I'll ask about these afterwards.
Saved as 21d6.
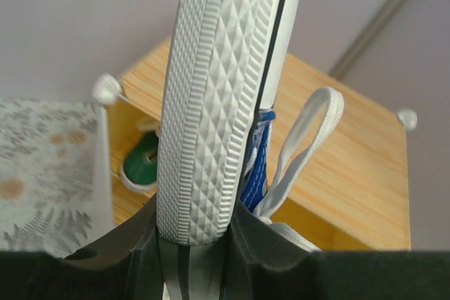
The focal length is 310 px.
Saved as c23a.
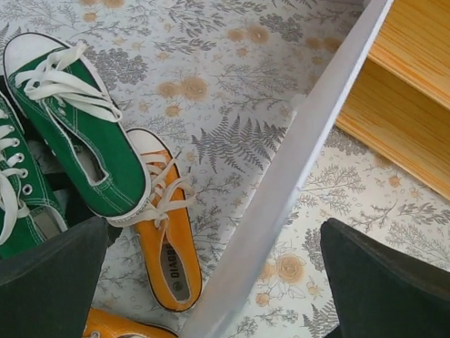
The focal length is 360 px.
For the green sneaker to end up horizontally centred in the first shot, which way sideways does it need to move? right
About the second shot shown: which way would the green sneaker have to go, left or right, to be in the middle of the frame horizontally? right
